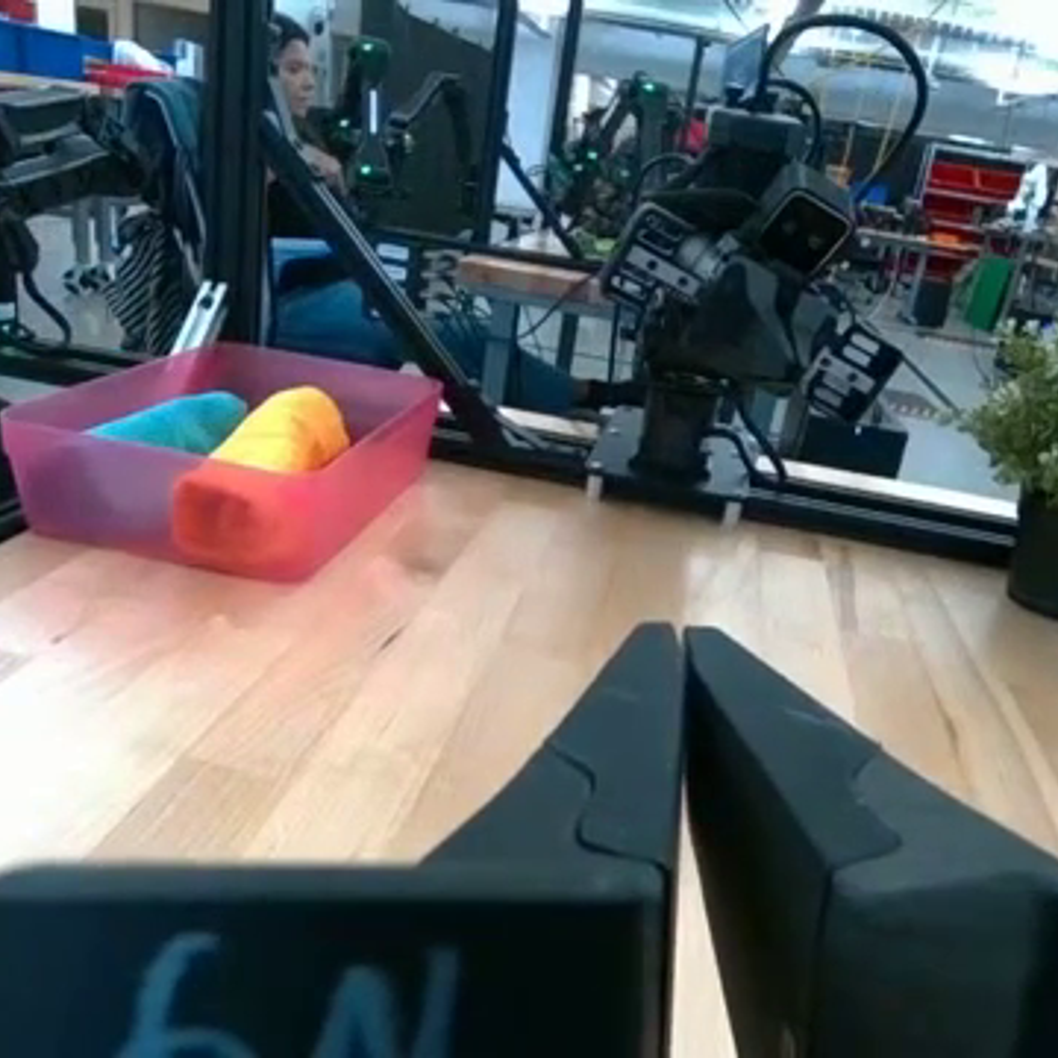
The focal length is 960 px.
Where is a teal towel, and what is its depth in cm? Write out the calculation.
Pixel: (189, 424)
Endpoints: (101, 423), (236, 423)
Size in pixels = 236 - 101 = 135 px
Physical size ~ 8.4 cm
Depth = focal length * physical size / size in pixels = 960 * 8.4 / 135 = 59.7 cm
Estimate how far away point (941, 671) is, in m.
0.564
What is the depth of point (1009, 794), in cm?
45.5
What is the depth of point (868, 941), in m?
0.061
